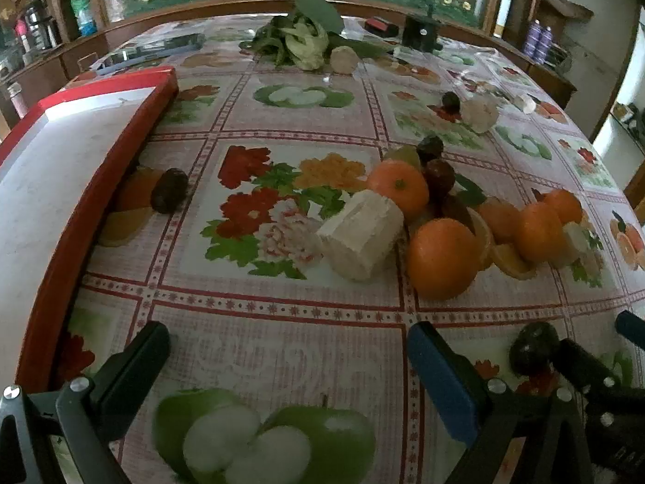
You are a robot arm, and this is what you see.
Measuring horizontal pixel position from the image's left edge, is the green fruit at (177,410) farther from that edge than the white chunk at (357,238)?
no
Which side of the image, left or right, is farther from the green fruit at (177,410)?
right
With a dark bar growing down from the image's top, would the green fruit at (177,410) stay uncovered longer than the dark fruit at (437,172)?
yes
